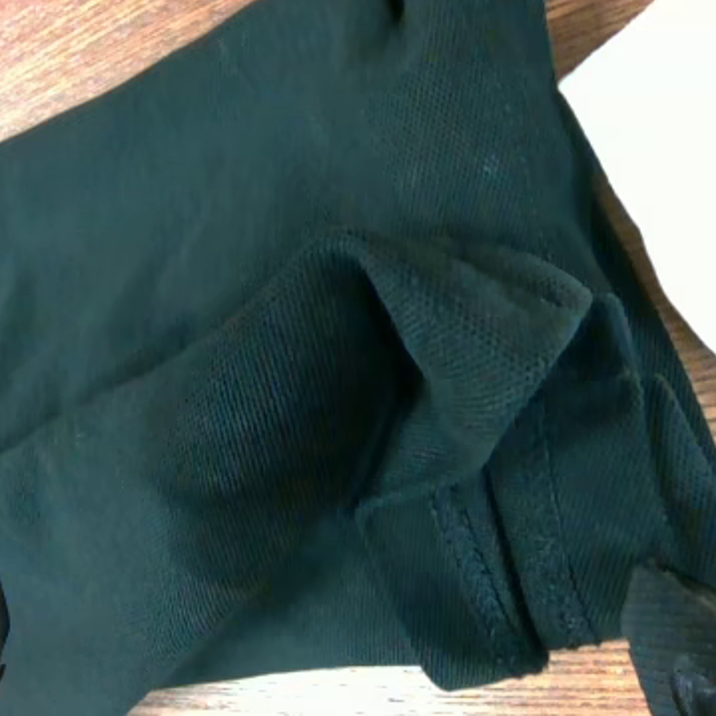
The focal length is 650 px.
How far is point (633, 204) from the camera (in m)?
0.117
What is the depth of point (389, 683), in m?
0.152
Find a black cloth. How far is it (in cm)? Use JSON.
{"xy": [230, 363], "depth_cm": 12.3}
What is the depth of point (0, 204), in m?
0.188
